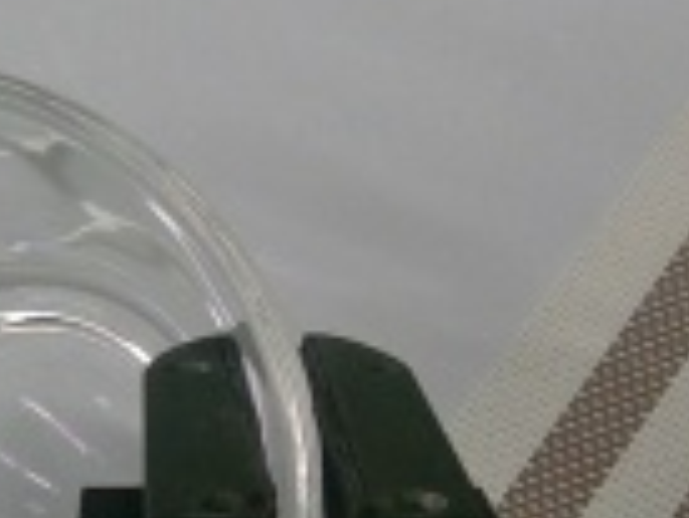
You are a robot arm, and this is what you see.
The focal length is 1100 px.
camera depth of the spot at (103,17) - 251 millimeters
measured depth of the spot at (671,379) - 189 millimeters
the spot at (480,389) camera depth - 191 millimeters
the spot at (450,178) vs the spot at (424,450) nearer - The spot at (424,450)
